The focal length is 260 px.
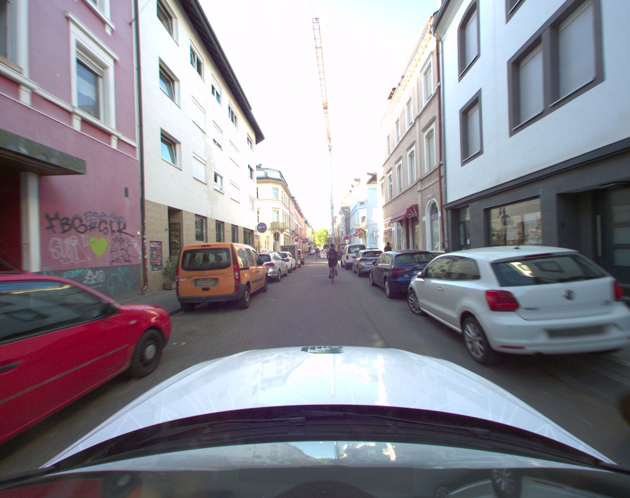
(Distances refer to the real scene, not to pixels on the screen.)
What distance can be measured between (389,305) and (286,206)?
138 ft

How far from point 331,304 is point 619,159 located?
21.6 feet

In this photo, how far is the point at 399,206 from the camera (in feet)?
60.1

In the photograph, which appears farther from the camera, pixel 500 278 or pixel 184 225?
pixel 184 225

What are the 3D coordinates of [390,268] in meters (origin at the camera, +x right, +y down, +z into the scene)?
(2.27, 0.58, 7.65)

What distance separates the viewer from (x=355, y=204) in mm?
42765

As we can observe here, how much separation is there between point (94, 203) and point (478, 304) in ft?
29.8

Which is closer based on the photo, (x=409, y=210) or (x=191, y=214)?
(x=191, y=214)

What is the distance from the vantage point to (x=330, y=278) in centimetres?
1355

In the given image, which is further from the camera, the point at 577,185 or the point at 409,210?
the point at 409,210

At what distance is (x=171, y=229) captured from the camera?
11635mm

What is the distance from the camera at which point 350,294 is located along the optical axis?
28.7ft

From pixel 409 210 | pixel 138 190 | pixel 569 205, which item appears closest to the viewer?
pixel 569 205

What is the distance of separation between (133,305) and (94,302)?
22.2 inches

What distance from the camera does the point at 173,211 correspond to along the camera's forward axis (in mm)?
11644

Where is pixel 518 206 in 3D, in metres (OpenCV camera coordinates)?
(6.14, -1.26, 7.62)

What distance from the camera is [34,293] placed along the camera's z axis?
7.46 ft

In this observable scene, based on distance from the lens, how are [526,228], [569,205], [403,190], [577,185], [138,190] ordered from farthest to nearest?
[403,190] > [138,190] > [526,228] > [569,205] > [577,185]

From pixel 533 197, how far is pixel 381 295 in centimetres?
492

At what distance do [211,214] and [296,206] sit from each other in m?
46.7

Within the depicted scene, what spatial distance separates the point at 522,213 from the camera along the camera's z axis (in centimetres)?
751

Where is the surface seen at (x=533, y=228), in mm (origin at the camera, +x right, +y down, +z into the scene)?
(5980, -541, 6910)

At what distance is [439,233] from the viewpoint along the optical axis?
12303 mm
